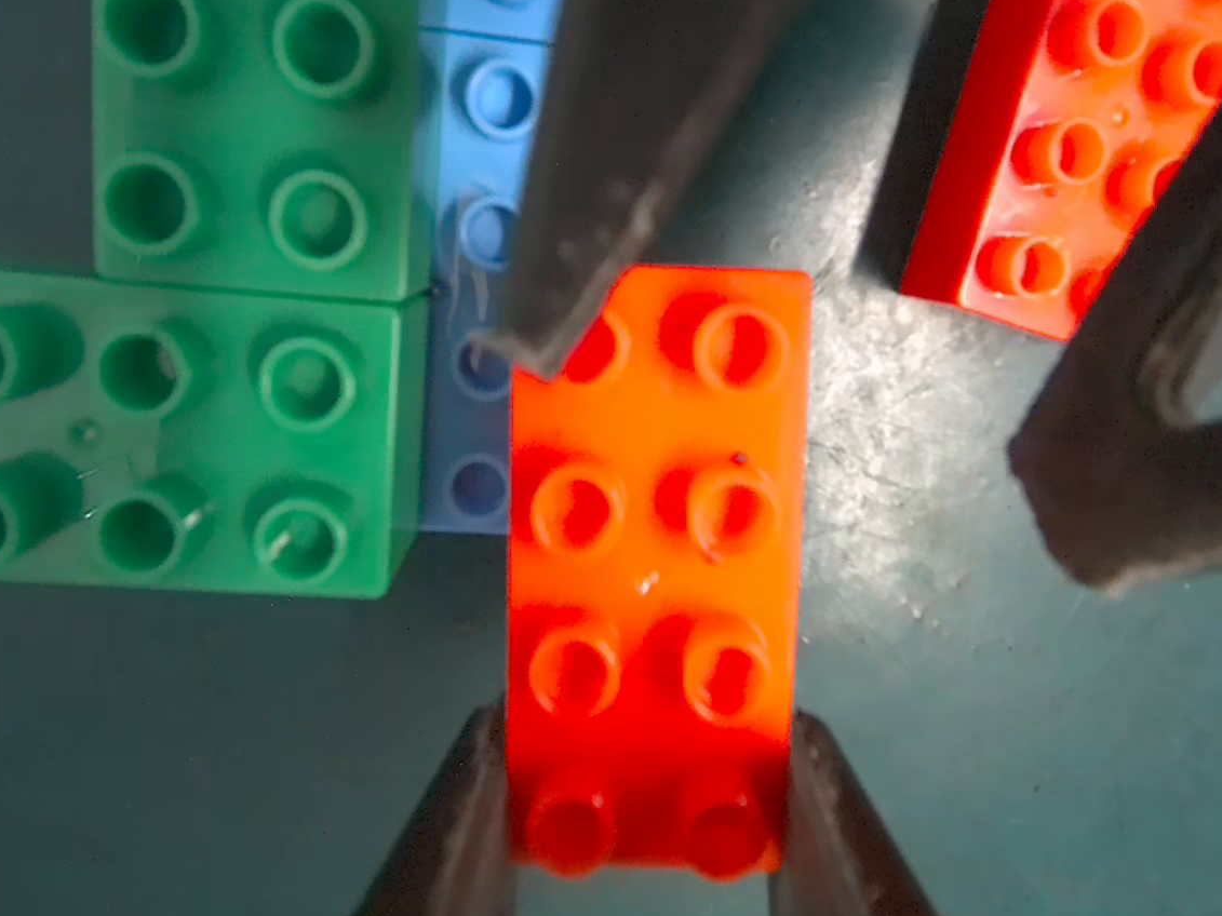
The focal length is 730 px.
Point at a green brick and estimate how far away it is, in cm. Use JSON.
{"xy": [29, 428], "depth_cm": 7.6}
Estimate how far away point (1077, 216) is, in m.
0.111
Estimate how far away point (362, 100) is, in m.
0.077
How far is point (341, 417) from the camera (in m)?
0.077
